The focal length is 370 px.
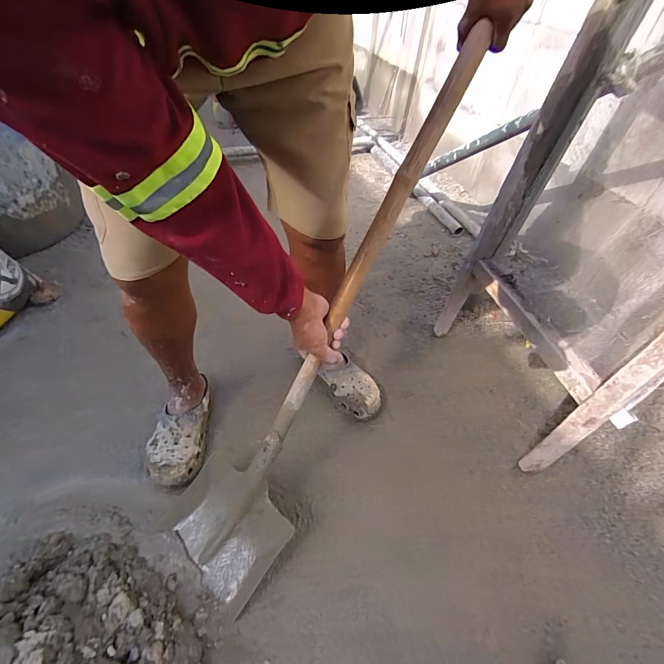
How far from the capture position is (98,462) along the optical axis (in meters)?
0.836

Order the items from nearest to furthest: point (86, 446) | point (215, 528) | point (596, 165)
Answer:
point (215, 528) < point (86, 446) < point (596, 165)

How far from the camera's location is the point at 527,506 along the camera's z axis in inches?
33.18

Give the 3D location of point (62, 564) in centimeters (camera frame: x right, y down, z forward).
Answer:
(-49.3, 42.5, 67.1)

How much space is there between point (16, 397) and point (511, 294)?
1.296 meters

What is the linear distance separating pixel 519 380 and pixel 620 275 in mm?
580

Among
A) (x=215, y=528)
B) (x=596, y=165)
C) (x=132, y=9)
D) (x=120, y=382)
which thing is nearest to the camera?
(x=132, y=9)

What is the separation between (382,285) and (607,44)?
81.8cm

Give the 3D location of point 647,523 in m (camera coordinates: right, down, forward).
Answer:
(0.710, 0.432, 0.826)

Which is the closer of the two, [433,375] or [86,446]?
[86,446]

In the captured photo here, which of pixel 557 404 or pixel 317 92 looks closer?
pixel 317 92

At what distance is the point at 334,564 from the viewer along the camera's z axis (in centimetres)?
74.9

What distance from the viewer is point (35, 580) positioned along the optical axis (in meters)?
0.646

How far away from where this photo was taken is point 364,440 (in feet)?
3.075

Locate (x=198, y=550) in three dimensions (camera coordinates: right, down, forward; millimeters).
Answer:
(-265, 433, 728)

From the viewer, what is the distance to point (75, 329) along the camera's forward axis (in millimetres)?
1111

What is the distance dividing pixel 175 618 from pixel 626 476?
104.6 centimetres

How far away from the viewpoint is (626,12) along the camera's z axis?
2.201 ft

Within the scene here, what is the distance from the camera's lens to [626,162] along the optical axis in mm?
1226

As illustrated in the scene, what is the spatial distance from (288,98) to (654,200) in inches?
49.80

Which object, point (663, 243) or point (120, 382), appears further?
point (663, 243)

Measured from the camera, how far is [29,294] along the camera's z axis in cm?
112.5

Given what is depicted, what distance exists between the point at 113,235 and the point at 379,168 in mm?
1803
